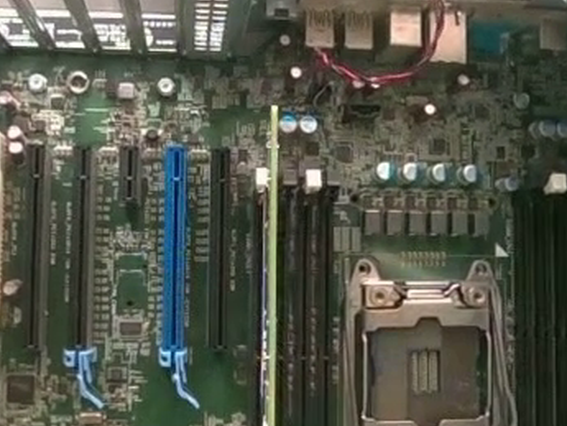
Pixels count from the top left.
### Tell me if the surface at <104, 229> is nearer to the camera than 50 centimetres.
yep

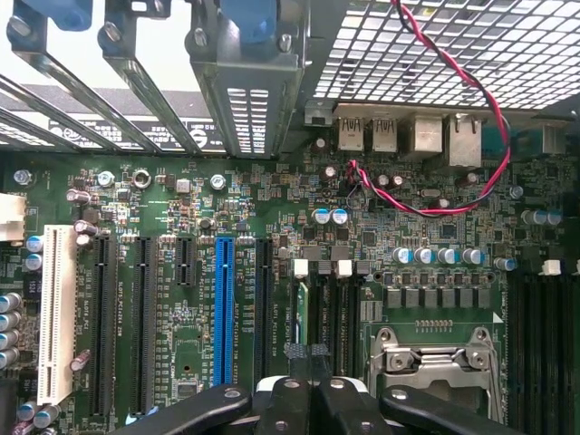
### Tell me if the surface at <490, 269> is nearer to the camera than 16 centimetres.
nope

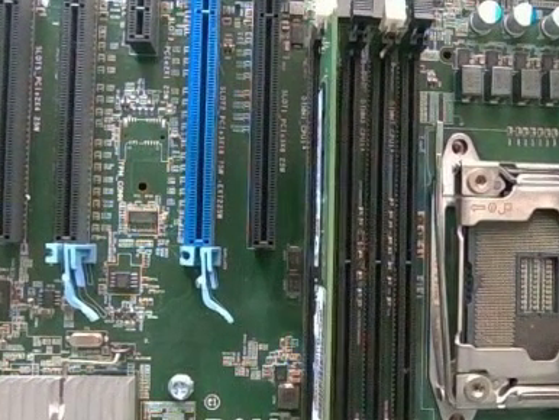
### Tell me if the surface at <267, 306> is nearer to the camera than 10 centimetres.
nope

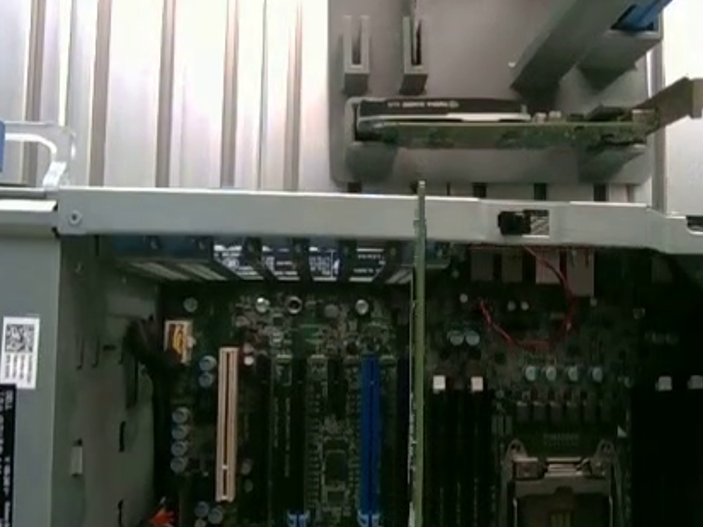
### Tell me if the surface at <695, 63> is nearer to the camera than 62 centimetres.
yep

